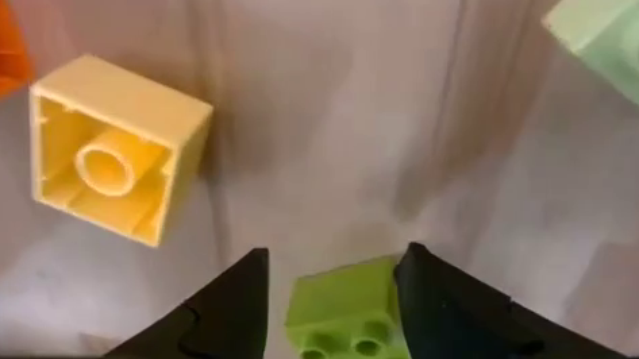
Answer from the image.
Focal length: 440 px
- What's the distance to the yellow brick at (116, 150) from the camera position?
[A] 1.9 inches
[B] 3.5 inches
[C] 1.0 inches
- [B]
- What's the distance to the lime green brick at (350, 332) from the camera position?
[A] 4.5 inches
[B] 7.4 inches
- [A]
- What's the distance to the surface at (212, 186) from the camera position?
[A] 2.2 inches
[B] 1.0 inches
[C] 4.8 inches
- [C]
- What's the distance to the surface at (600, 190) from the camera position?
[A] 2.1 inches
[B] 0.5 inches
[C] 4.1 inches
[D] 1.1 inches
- [C]
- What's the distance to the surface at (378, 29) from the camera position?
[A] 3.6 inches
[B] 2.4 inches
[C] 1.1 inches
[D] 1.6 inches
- [A]
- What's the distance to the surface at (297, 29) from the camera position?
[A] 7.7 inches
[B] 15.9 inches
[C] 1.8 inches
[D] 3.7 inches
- [D]
